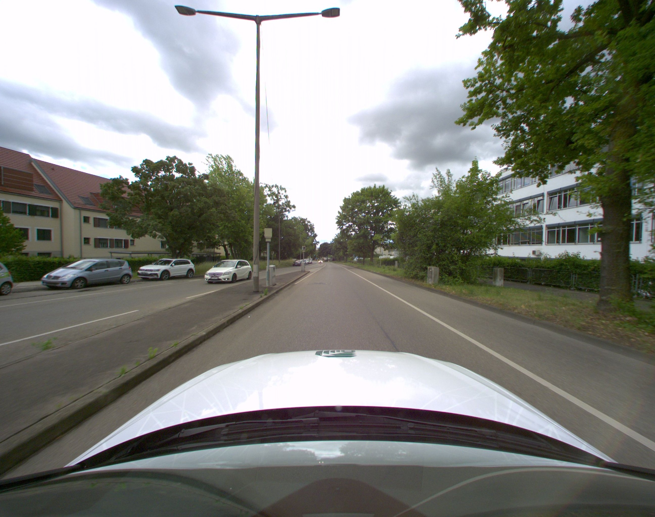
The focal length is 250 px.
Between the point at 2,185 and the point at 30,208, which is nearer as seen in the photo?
the point at 2,185

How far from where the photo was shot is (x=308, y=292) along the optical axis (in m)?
11.0

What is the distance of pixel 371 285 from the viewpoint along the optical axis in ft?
44.7

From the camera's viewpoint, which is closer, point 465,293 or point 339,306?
point 339,306

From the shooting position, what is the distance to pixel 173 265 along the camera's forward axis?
761 inches

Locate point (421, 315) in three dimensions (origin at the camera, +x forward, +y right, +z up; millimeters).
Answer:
(6649, 2427, -1565)

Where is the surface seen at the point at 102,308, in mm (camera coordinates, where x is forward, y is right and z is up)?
(7751, -7261, -1603)

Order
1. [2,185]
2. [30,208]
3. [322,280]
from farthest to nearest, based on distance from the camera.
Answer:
[30,208] → [2,185] → [322,280]

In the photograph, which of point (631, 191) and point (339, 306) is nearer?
point (631, 191)

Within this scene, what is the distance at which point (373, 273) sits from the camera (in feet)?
79.7

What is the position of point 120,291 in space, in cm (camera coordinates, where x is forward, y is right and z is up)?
(1183, -1019, -166)

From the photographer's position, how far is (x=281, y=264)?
48.5 meters

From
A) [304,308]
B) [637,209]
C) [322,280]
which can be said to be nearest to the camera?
[637,209]

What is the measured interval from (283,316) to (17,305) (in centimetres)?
999

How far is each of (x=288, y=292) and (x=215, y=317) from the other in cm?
523

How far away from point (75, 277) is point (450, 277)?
19571 mm

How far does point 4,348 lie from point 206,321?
3.17 metres

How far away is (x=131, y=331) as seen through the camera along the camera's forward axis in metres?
4.80

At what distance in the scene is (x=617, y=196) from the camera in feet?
18.2

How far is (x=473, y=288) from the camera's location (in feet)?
35.0

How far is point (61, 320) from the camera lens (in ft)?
20.3

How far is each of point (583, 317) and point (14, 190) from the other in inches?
1848

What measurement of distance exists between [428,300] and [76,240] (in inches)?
1687
